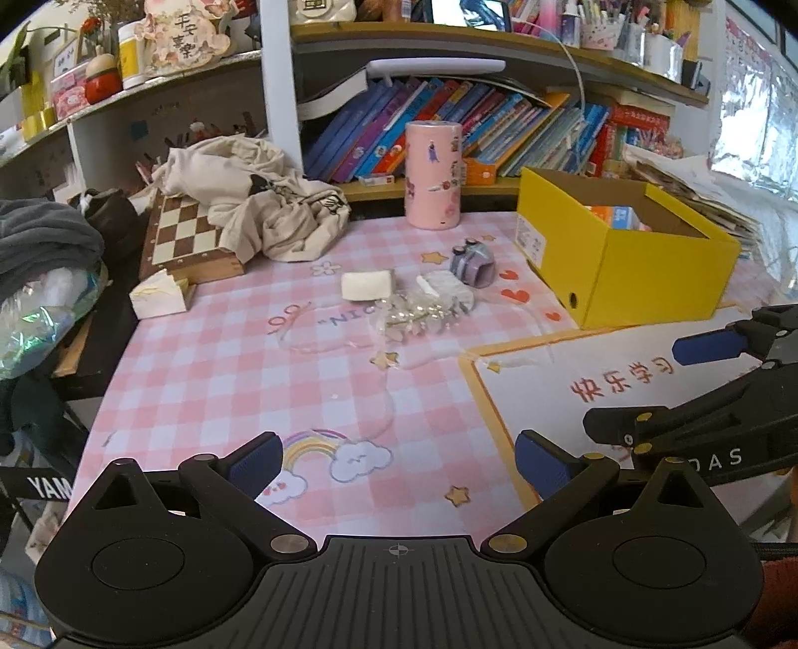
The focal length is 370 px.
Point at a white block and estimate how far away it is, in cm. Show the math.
Position in the image: (366, 283)
Endpoints: (340, 288), (395, 284)
Span in pixels = √((395 − 340)² + (288 − 284)²) = 55 px
Real span ≈ 5.7 cm
Distance = focal length × real span / span in pixels = 370 × 5.7 / 55 = 38.3 cm
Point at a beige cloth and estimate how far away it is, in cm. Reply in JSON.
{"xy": [264, 200], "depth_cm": 44.5}
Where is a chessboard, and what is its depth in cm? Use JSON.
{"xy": [188, 239], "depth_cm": 42.7}
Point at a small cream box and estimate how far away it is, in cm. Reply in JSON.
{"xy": [156, 297], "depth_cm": 38.6}
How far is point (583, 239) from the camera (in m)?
0.338
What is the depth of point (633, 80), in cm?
52.2
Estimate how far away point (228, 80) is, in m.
0.600
